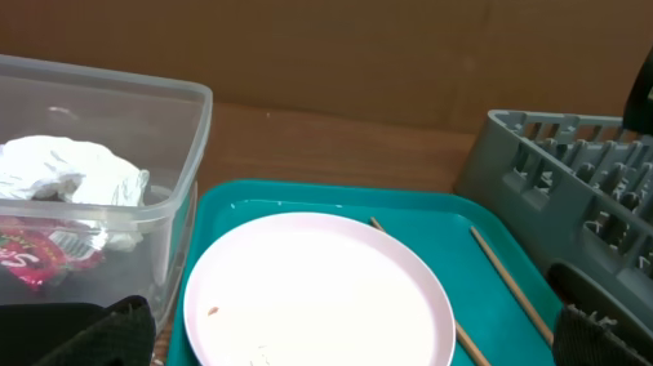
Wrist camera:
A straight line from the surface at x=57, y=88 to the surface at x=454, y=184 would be 41.9 cm long.
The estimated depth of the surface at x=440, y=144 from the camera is 60.8 cm.
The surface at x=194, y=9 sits 53.1 cm from the camera.
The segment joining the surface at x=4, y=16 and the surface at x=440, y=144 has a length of 57.9 cm.
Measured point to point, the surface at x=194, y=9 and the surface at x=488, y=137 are 39.2 cm apart.
